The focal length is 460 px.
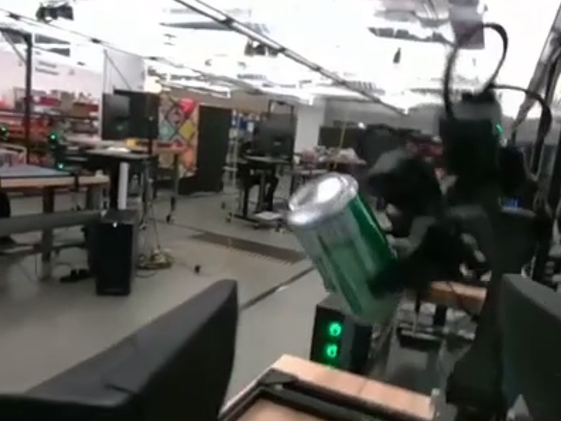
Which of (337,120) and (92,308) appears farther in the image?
(337,120)

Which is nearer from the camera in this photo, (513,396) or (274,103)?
(513,396)

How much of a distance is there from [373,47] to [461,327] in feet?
12.025

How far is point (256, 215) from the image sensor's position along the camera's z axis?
19.800 feet

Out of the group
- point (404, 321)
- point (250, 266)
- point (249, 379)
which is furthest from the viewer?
point (250, 266)

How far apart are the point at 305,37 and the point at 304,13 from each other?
0.265m

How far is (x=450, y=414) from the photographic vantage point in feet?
2.529

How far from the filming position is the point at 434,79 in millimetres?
5208

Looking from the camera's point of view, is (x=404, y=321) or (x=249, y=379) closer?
(x=249, y=379)

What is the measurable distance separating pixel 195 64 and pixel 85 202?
2543 mm

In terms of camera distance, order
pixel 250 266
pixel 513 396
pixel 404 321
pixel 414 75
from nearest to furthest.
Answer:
1. pixel 513 396
2. pixel 404 321
3. pixel 250 266
4. pixel 414 75

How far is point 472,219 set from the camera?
1.202 ft

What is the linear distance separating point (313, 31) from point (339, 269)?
5548mm

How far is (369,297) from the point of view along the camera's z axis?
36.7 centimetres

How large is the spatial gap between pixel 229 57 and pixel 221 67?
168 millimetres

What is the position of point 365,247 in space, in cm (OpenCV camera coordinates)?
(6.8, 3.0, 36.0)

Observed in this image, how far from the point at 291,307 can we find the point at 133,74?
368.1 cm

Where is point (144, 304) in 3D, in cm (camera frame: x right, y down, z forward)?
(-101.4, 71.0, 352.7)

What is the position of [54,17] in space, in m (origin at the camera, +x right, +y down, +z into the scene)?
(-2.449, -2.100, 5.236)

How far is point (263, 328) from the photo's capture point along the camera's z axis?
126.74 inches

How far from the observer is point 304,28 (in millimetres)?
5469

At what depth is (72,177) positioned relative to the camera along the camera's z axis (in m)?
3.717

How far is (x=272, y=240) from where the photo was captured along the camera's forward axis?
5574mm
